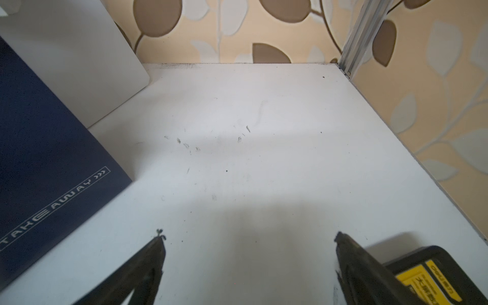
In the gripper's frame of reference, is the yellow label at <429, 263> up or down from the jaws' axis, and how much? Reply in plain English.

The up/down move of the end effector in its own frame that lines it up with the yellow label at <429, 263> is 1.9 inches down.

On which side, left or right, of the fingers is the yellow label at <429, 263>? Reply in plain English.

The lateral correction needed for the yellow label at <429, 263> is to the right.

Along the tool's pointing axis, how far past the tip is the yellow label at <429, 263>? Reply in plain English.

Projected onto the approach axis, the distance from the fingertips to the yellow label at <429, 263> comes to 0.9 inches.

